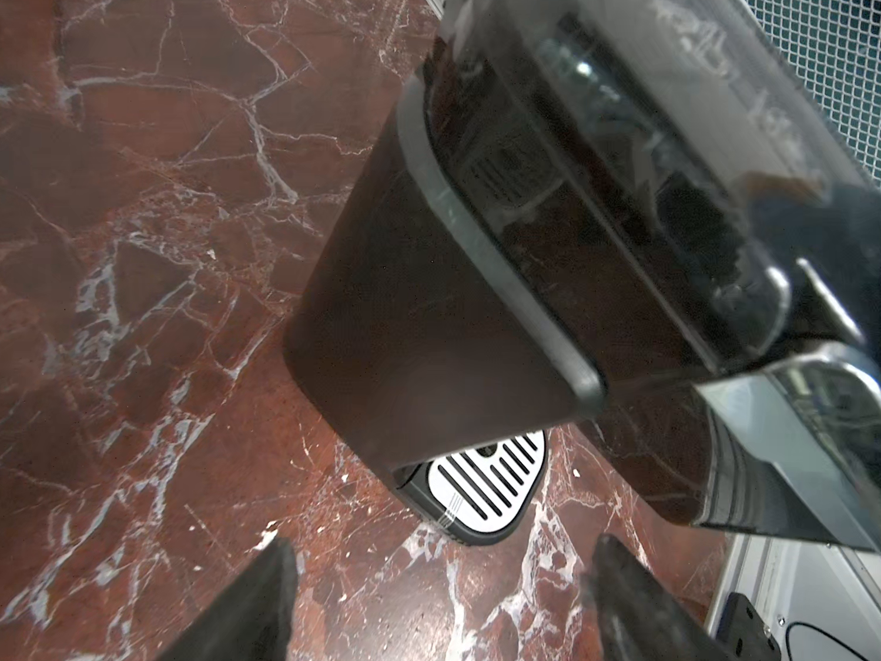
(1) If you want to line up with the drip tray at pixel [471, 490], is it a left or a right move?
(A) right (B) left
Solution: (A) right
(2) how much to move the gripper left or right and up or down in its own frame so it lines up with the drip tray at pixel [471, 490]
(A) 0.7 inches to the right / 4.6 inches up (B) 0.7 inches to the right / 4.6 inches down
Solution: (B) 0.7 inches to the right / 4.6 inches down
